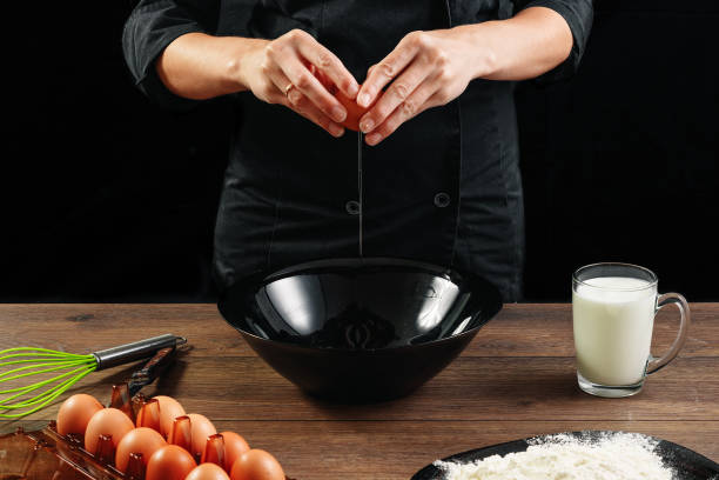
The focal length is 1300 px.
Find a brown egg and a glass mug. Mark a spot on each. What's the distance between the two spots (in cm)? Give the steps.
Brown egg: pixel (138, 446), depth ≈ 108.1 cm
Glass mug: pixel (619, 327), depth ≈ 123.9 cm
Gap in the image plane ≈ 44.3 cm
Depth gap = 123.9 - 108.1 = 15.8 cm
Distance = √(gap in the image plane² + depth gap²) = √(44.3² + 15.8²) = 47.0 cm
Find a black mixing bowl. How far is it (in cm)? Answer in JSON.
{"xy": [360, 324], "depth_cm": 131.8}
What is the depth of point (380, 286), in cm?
133.3
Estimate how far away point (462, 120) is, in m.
1.628
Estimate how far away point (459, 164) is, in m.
1.615
